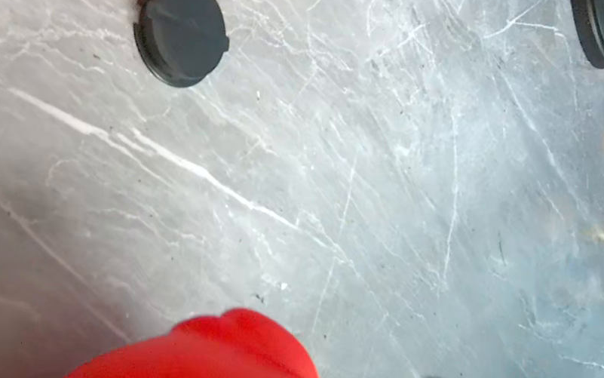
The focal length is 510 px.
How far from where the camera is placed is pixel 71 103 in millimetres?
134

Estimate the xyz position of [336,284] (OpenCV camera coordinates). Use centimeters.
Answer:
(1.2, 3.7, 23.3)

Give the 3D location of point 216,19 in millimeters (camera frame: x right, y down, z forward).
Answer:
(-30, -55, 168)

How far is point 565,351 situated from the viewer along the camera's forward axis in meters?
0.44

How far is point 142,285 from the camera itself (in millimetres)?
156

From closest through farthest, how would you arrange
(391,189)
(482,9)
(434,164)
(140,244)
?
(140,244)
(391,189)
(434,164)
(482,9)

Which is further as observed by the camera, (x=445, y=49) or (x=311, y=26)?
(x=445, y=49)

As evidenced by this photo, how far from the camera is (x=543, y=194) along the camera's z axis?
42.3 centimetres

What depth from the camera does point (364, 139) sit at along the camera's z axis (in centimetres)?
25.1

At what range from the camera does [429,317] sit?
29.4 cm

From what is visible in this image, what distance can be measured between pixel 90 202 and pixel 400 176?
17.1 cm

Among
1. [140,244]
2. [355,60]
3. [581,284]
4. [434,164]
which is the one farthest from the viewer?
[581,284]

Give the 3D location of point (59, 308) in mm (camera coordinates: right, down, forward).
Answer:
(-67, 32, 134)

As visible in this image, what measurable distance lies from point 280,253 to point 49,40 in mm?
116

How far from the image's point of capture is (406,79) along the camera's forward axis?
281 millimetres

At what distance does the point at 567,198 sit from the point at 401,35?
246 millimetres

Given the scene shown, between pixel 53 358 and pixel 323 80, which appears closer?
pixel 53 358

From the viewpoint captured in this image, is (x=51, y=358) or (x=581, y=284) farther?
(x=581, y=284)

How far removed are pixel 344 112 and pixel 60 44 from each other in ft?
0.45

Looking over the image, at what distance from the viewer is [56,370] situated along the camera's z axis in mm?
134

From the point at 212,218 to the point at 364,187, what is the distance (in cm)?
9.4

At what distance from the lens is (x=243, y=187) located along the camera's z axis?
19.0 centimetres

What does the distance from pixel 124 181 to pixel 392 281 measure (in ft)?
0.51
